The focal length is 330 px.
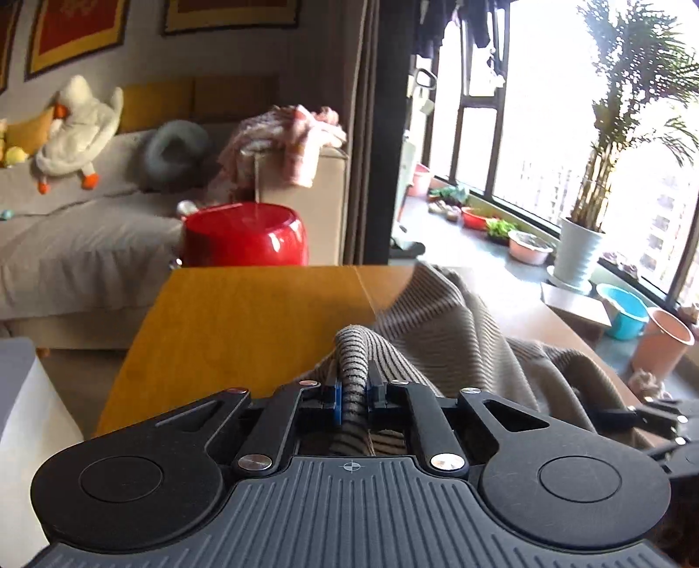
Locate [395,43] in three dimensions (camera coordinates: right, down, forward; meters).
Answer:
(0.187, -1.030, 1.083)

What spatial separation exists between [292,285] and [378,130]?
1068mm

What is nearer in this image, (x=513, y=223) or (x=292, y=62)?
(x=292, y=62)

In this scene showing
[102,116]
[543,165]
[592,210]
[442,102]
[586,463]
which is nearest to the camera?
[586,463]

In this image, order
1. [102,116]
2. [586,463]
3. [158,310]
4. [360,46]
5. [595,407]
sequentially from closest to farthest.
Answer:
[586,463], [595,407], [158,310], [360,46], [102,116]

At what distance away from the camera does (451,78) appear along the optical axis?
122.15 inches

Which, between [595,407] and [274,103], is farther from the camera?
[274,103]

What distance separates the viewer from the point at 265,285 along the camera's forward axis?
0.421 metres

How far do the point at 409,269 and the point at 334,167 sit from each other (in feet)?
1.471

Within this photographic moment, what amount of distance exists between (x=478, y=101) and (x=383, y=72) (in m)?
2.256

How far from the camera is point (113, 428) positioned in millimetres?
197

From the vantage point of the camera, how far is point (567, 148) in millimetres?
1911

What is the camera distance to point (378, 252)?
5.165 ft

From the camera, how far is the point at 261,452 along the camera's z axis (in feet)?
0.209

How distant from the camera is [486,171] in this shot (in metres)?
2.938

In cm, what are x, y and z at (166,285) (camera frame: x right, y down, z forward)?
(-25.3, -0.4, 39.7)

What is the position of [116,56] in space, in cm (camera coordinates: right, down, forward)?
(-119.4, -118.2, 100.3)

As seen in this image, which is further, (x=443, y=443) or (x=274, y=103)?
(x=274, y=103)

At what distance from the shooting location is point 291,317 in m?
0.362

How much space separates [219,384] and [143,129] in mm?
1504

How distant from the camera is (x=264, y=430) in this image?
0.241 ft

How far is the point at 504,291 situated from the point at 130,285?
92.5cm

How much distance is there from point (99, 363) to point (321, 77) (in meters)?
1.352
